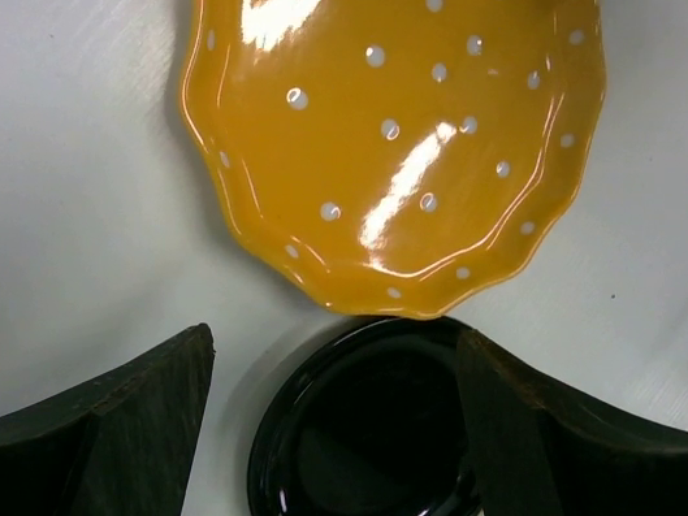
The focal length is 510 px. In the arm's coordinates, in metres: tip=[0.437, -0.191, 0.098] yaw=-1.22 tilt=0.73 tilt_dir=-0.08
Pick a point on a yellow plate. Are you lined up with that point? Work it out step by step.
Yellow plate: pixel (392, 134)
Spot straight below the gripper: (273, 280)
Gap right in the picture ≈ 0.054 m
Gap up in the picture ≈ 0.063 m
Picture right, in the arm's axes = (cos(yaw), sin(yaw)) = (cos(-1.22), sin(-1.22)) = (0.344, -0.939)
Picture up, in the arm's axes = (-sin(yaw), cos(yaw)) = (0.939, 0.344)
Move = gap right × picture right + gap up × picture up = 0.054 × (0.344, -0.939) + 0.063 × (0.939, 0.344) = (0.078, -0.029) m
Target = tip + move = (0.437, -0.191) + (0.078, -0.029) = (0.515, -0.220) m
Length of the move = √(0.078² + (-0.029)²) = 0.083 m
Lined up (within 0.02 m)? 0.083 ≥ 0.02, so no
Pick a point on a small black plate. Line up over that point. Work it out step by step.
Small black plate: pixel (366, 459)
Spot straight below the gripper: (273, 280)
Gap right in the picture ≈ 0.041 m
Gap up in the picture ≈ -0.096 m
Picture right, in the arm's axes = (cos(yaw), sin(yaw)) = (cos(-1.22), sin(-1.22)) = (0.344, -0.939)
Picture up, in the arm's axes = (-sin(yaw), cos(yaw)) = (0.939, 0.344)
Move = gap right × picture right + gap up × picture up = 0.041 × (0.344, -0.939) + (-0.096) × (0.939, 0.344) = (-0.076, -0.072) m
Target = tip + move = (0.437, -0.191) + (-0.076, -0.072) = (0.361, -0.263) m
Length of the move = √((-0.076)² + (-0.072)²) = 0.105 m
Lined up before the move (within 0.02 m)? 0.105 ≥ 0.02, so no
